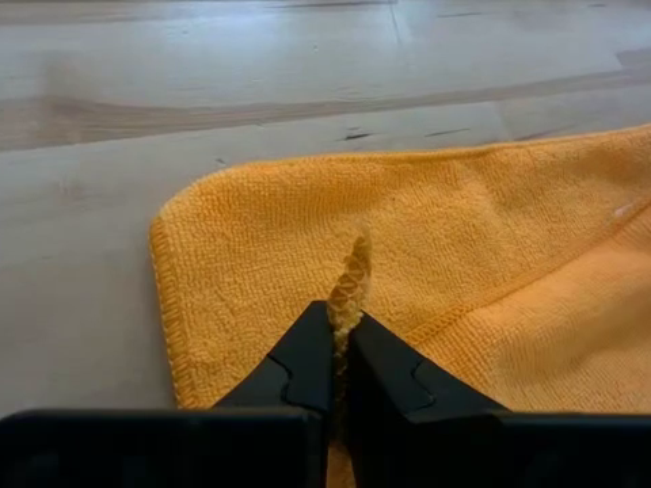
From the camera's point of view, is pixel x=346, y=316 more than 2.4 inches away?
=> yes
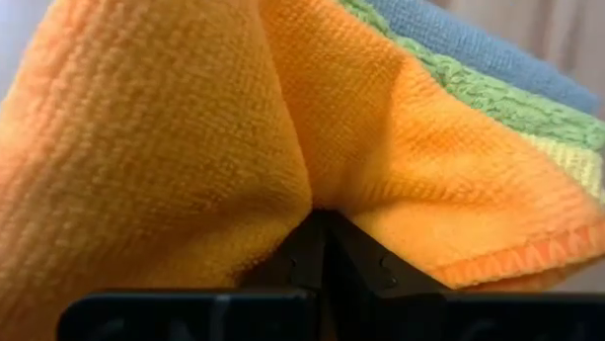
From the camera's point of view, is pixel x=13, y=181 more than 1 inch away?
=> yes
